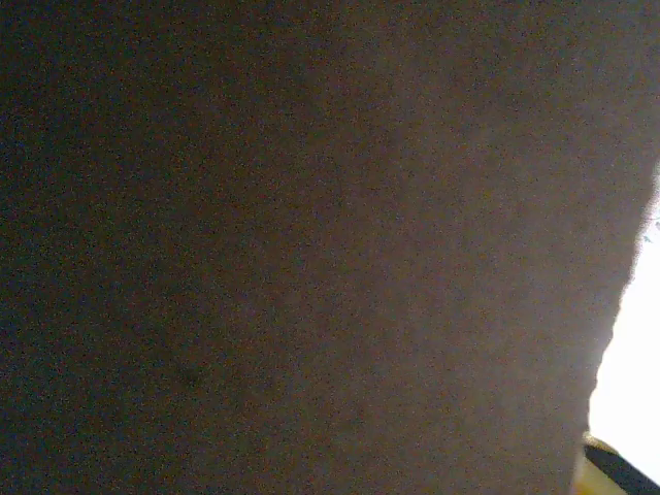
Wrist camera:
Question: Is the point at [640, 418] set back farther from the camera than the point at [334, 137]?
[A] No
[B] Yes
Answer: [B] Yes

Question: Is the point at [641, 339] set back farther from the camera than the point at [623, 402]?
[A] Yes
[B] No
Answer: [B] No

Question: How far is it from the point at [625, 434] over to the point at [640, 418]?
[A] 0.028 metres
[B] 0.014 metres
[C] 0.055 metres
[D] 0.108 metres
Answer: [A] 0.028 metres

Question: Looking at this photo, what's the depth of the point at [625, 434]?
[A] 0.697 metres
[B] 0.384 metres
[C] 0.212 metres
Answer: [C] 0.212 metres

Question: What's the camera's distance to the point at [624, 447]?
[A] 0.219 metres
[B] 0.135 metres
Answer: [A] 0.219 metres

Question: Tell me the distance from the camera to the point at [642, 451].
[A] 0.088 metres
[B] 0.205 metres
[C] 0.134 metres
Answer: [B] 0.205 metres

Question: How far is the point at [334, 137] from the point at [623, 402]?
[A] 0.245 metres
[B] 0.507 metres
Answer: [A] 0.245 metres

